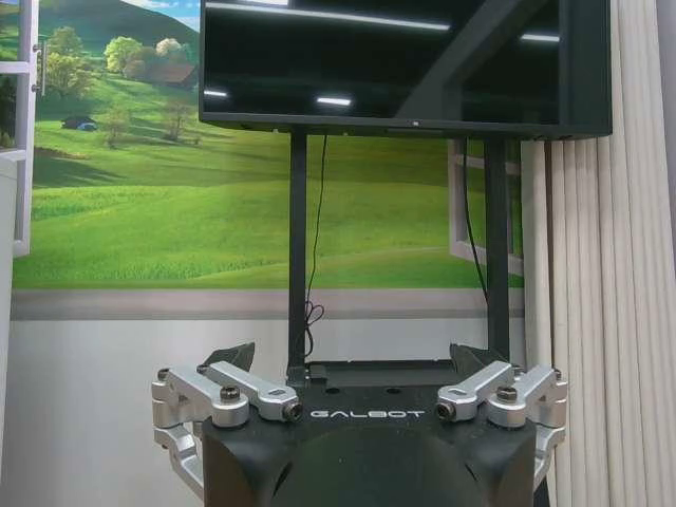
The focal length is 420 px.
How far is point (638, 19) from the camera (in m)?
1.083
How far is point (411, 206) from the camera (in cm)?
116.6
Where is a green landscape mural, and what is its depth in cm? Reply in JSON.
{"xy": [153, 198], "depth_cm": 113.8}
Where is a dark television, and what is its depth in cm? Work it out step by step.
Position in the image: (362, 68)
Endpoints: (202, 69), (609, 69)
Apparent size = 609 − 202 = 407 px
Real size ≈ 94.2 cm
Distance from the camera = focal length × real size / apparent size = 420 × 94.2 / 407 = 97.2 cm
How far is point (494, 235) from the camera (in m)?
1.067
